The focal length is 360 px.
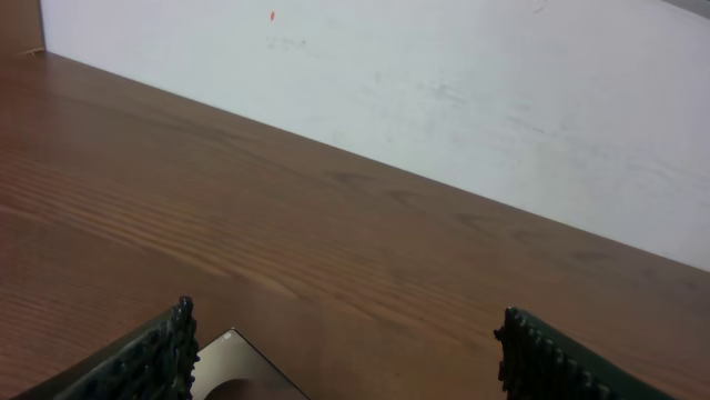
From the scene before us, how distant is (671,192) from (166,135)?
2.703 ft

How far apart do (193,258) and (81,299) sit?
0.275 ft

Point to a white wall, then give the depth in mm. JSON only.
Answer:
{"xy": [445, 90], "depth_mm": 563}

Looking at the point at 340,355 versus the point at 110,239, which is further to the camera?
the point at 110,239

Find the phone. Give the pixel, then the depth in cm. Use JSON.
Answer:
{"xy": [240, 372], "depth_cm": 23.6}

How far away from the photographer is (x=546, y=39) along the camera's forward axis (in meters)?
0.520

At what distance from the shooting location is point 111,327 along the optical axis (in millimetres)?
243

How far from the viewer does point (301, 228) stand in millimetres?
403

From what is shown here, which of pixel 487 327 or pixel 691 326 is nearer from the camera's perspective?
pixel 487 327

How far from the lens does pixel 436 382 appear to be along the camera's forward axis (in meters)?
0.289

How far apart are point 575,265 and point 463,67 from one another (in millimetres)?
343

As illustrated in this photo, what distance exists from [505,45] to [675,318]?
45.7cm

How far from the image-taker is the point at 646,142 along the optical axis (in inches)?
23.11

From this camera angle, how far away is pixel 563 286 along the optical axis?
47.9 centimetres

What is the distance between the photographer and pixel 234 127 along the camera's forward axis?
1.839 feet

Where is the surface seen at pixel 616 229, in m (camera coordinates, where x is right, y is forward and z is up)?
(0.485, 0.670, -0.054)

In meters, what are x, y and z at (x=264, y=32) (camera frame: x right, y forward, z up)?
(-0.140, 0.538, 0.251)

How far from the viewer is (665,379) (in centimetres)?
38.3

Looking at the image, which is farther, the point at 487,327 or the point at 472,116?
the point at 472,116
